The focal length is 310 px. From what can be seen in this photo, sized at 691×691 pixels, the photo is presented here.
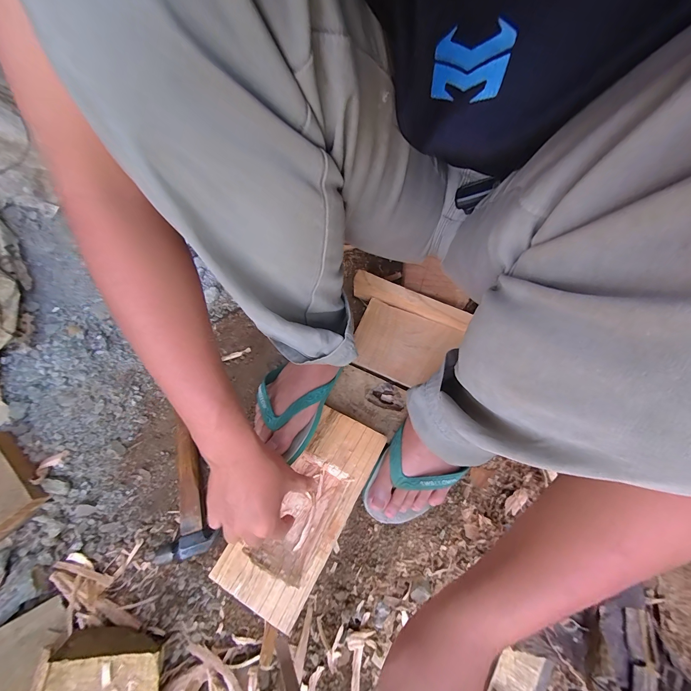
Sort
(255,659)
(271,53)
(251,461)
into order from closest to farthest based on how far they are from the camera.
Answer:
(271,53)
(251,461)
(255,659)

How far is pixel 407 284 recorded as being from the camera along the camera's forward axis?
22.44 inches

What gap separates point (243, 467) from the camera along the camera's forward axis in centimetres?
31.4

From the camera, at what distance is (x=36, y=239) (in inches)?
20.41

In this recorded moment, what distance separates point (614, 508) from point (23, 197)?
85.2cm

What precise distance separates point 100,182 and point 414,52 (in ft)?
0.73

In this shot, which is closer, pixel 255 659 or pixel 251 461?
pixel 251 461

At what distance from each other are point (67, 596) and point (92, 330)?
0.38 m

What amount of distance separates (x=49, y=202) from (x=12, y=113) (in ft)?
0.40

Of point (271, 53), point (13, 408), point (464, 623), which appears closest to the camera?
point (271, 53)

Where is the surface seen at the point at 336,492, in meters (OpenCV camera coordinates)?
(-0.013, 0.215, 0.453)

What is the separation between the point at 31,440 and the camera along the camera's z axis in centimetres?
45.6

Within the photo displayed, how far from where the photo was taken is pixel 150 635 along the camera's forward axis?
0.38 meters

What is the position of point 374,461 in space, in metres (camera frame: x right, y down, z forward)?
(0.042, 0.168, 0.447)

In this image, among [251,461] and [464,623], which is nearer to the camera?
[464,623]

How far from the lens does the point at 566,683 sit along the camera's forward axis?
0.35 meters

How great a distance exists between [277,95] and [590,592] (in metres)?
0.33

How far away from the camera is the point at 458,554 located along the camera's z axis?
42.8 cm

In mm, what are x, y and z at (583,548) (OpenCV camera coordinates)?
(156, 134, 203)

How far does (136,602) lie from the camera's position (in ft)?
1.30

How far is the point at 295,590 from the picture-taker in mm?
381

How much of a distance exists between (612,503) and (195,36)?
0.34 meters

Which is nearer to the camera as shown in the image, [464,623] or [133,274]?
[464,623]
